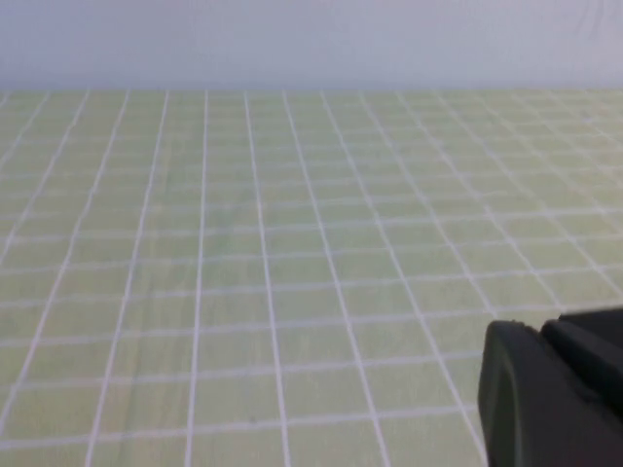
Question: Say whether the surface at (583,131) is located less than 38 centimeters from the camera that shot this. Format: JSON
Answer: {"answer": false}

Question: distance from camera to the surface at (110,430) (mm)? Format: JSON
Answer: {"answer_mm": 307}

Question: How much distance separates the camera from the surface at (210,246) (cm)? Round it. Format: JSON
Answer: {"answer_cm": 46}

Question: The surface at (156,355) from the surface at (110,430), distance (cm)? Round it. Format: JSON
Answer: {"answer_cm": 6}

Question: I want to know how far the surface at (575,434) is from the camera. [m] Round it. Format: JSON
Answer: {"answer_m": 0.07}

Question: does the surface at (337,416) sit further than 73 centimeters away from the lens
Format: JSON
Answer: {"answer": false}

